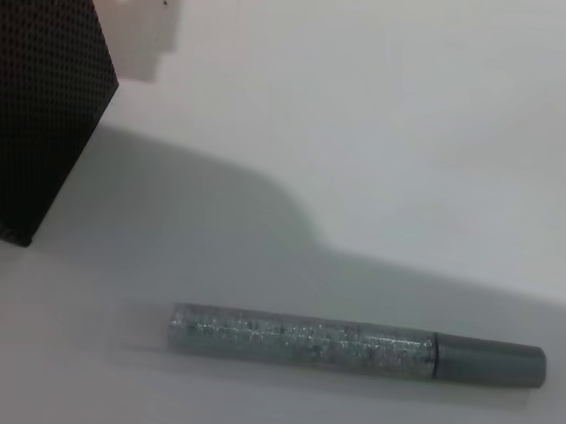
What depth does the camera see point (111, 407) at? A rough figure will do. It's 22 centimeters away.
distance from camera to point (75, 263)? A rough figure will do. 24 centimeters or so.
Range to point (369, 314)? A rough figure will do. 23 centimeters or so.
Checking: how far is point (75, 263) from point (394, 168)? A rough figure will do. Close to 12 centimeters.
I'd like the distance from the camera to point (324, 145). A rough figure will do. Roughly 26 centimeters from the viewpoint.
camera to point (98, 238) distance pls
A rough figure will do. It's 24 centimeters away.
